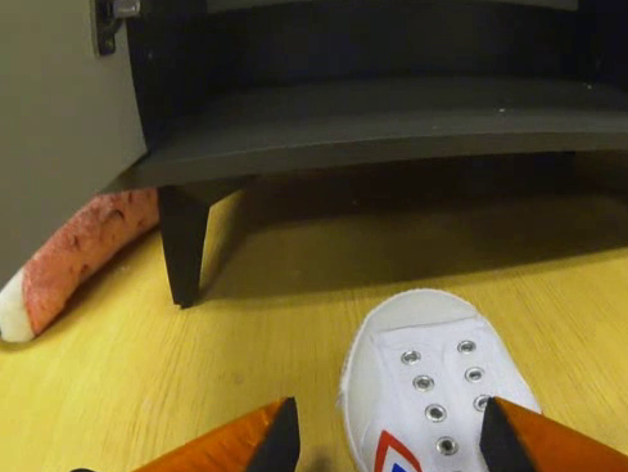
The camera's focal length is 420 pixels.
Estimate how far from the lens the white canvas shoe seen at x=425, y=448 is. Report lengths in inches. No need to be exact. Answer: ~5 in.
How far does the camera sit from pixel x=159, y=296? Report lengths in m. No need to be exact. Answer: ~0.32 m.
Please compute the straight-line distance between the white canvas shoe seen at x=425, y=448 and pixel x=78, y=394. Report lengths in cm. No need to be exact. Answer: ~23 cm.
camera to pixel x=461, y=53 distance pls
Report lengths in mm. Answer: ~410 mm.
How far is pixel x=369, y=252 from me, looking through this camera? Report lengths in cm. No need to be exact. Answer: ~34 cm.
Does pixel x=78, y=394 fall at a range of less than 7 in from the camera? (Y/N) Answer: N.
